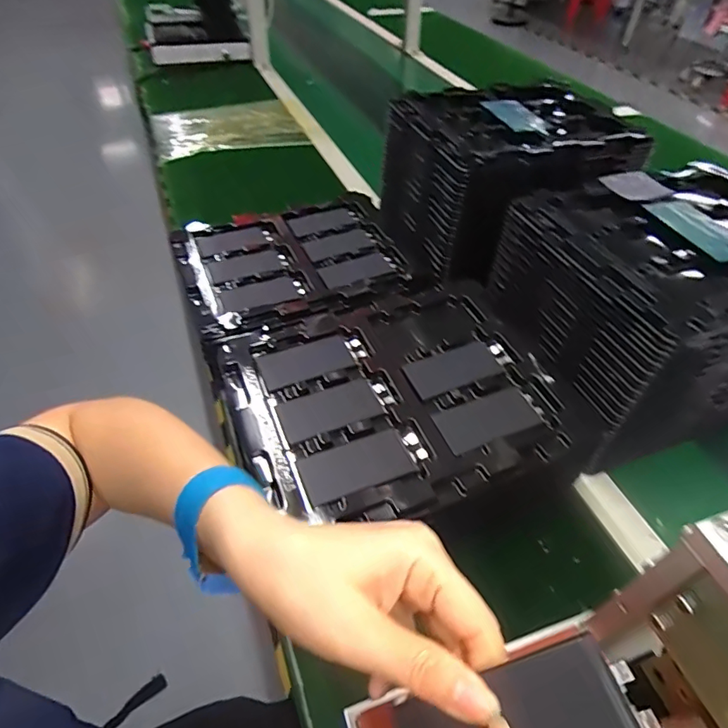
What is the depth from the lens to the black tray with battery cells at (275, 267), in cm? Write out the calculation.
Edge pixels: (186, 296), (394, 243)
Physical span across the view ≈ 26.8 cm
Span in the image = √((394 − 186)² + (296 − 243)²) = 215 px
Focal length ≈ 490 px
Depth = focal length × physical span / span in the image = 490 × 26.8 / 215 = 61.1 cm
